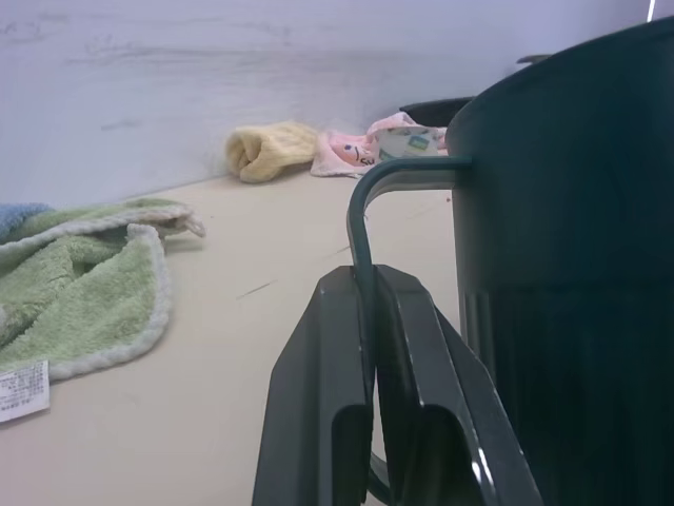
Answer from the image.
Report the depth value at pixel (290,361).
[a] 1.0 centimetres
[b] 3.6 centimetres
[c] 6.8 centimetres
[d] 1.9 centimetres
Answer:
c
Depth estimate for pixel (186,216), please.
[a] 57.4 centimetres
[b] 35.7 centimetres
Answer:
b
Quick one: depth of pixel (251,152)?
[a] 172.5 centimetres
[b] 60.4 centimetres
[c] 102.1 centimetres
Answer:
b
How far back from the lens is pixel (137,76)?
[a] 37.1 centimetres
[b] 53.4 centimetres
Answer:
b
